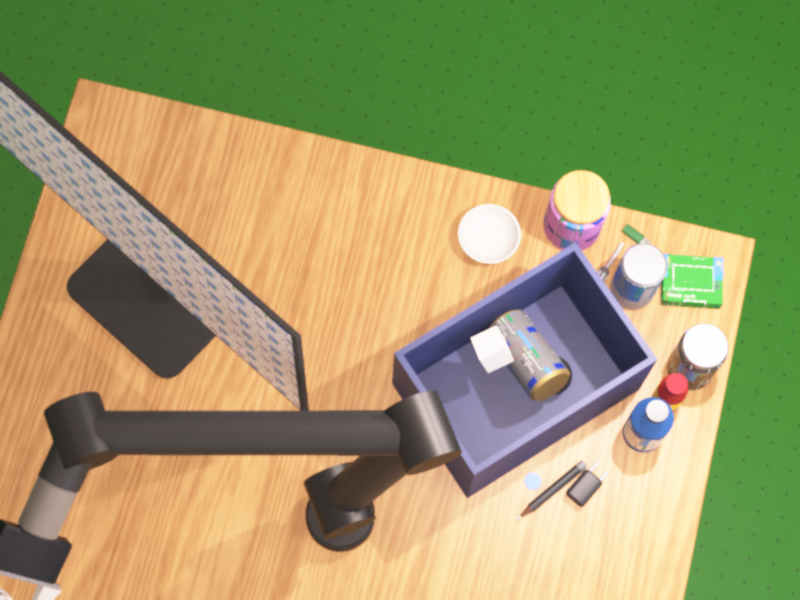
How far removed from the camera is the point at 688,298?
269.5 cm

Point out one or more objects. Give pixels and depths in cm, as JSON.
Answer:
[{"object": "jar", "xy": [698, 355], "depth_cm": 256.5}]

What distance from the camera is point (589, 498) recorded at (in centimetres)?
261.7

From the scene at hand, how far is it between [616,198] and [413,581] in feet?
3.796

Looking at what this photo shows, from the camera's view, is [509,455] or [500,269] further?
[500,269]

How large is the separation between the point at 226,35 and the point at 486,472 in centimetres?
138.8

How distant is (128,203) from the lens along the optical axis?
2264 millimetres

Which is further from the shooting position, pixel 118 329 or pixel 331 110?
pixel 331 110

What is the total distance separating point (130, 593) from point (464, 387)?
558 mm

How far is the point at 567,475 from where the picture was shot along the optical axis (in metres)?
2.628

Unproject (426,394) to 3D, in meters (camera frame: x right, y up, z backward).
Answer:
(0.032, -0.116, -2.258)

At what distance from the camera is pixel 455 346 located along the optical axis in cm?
266.0

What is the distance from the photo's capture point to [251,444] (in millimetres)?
2280

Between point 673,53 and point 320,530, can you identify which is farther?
point 673,53

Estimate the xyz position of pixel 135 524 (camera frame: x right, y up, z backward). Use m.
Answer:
(-0.374, -0.318, -2.607)

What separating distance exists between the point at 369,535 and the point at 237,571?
19.2 cm

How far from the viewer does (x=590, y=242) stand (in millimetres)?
2712

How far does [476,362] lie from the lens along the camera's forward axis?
8.807ft
